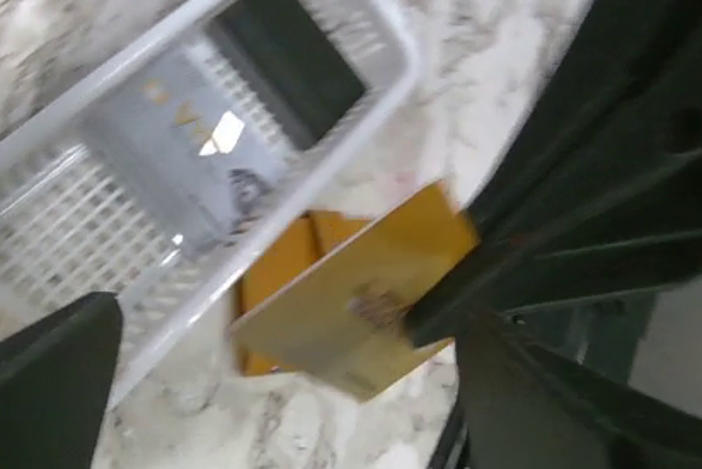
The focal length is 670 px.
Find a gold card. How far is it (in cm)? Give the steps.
Position in the image: (333, 323)
Edges: (293, 367), (476, 236)
Apparent size = √((476 - 293)² + (367 - 236)²) = 225 px
Real size ≈ 5.2 cm
Distance = focal length × real size / apparent size = 670 × 5.2 / 225 = 15.5 cm
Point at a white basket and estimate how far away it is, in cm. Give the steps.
Position in the image: (34, 227)
Edges: (90, 76), (241, 271)
Apparent size = √((241 - 90)² + (271 - 76)²) = 247 px
Real size ≈ 10.7 cm
Distance = focal length × real size / apparent size = 670 × 10.7 / 247 = 29.0 cm
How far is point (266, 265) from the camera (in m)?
0.345
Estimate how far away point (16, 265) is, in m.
0.293
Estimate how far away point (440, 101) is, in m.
0.442
